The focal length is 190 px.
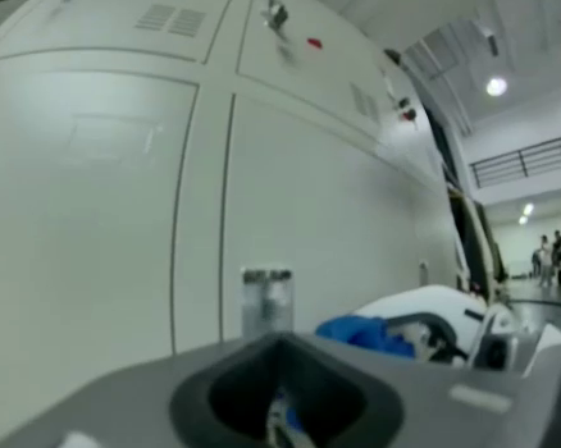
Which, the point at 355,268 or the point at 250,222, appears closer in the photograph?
the point at 250,222

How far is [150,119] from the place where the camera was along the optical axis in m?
0.12

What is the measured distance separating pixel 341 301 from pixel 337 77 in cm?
31.0

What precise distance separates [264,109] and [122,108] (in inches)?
4.68

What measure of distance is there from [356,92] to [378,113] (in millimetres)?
56

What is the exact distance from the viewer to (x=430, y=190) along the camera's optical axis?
0.36 metres

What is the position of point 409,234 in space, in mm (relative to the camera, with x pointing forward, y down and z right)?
(262, 14, 195)

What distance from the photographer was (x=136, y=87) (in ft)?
0.37

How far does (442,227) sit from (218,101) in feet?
1.58

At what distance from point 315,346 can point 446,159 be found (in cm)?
470.0

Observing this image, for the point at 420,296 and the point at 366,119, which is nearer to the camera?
the point at 420,296

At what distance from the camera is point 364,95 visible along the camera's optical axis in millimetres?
284

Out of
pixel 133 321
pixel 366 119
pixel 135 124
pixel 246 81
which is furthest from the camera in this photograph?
pixel 366 119

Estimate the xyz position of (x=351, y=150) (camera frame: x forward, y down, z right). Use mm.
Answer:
(223, -91, 87)

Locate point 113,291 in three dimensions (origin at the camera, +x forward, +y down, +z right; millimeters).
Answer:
(87, 38, -97)

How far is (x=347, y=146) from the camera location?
8.70 inches

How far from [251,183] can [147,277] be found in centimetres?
9.7

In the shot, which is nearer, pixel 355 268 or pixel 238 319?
pixel 238 319

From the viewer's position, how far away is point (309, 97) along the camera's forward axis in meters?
0.20

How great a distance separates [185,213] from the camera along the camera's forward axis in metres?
0.12

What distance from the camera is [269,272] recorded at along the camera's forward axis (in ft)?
0.46

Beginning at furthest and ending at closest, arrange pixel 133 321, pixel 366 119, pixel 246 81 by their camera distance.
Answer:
pixel 366 119 → pixel 246 81 → pixel 133 321

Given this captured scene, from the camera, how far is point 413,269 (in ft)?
0.83
